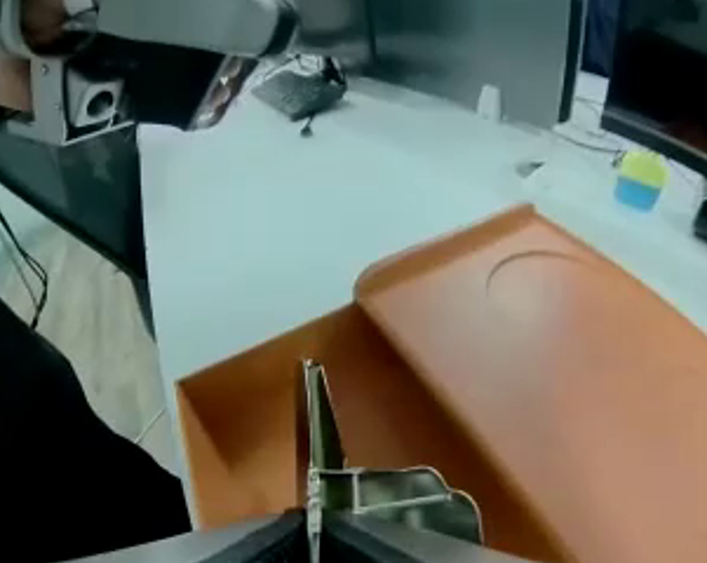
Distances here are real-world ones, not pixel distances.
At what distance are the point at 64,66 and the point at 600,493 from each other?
1.058 ft

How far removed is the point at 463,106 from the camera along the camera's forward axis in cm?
65.2

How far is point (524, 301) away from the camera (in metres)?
0.186

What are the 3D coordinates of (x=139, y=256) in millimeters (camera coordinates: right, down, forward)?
(-406, -58, 614)

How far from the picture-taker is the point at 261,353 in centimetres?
19.2

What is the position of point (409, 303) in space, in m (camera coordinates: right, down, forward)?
(0.030, 0.012, 0.192)

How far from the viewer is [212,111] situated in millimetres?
204

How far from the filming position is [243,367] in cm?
19.1

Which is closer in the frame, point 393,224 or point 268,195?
point 393,224

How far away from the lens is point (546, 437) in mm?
131

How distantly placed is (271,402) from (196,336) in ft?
0.374

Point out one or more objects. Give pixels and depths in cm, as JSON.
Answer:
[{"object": "container", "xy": [611, 418], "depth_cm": 13.3}]

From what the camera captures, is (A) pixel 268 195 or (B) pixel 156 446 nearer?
(A) pixel 268 195

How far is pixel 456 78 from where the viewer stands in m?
0.632

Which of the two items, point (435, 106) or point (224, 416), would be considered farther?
point (435, 106)

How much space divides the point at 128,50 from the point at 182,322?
0.224m

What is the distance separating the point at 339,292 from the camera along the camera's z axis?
316 millimetres

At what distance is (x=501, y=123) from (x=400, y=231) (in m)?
0.367
